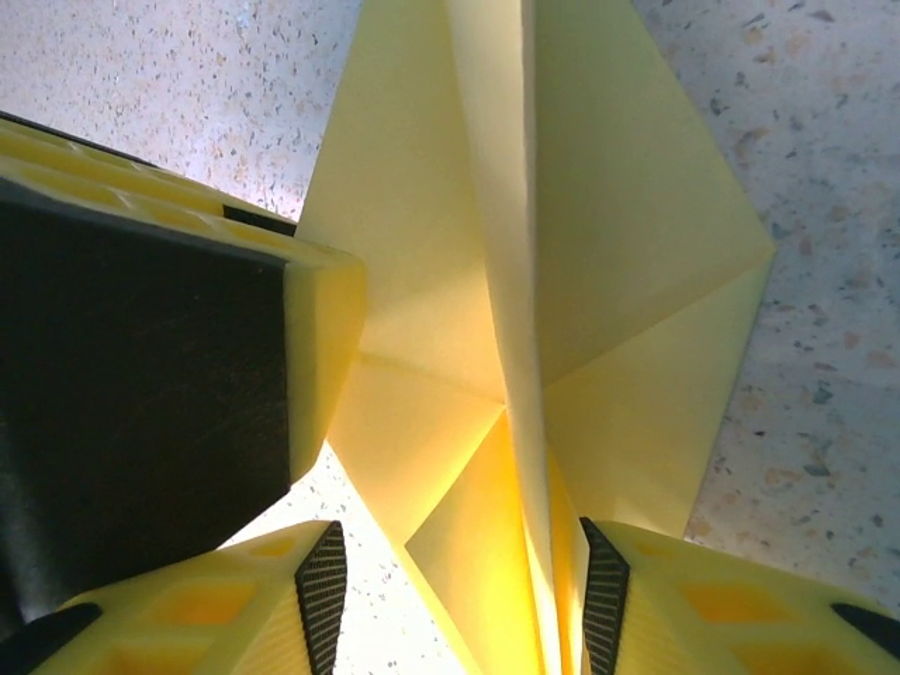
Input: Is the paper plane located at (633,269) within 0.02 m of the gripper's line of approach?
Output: No.
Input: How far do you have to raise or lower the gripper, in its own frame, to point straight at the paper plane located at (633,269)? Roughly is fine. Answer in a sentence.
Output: The gripper's vertical error to the paper plane located at (633,269), expressed in its own frame, is 0.04 m up.
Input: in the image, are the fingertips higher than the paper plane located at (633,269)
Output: No.
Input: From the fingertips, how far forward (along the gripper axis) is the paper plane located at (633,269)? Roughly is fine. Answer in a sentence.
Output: Only counting the approach direction, the paper plane located at (633,269) is forward of the fingertip plane by 0.03 m.
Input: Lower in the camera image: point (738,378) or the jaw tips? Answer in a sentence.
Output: The jaw tips are lower in the camera image.
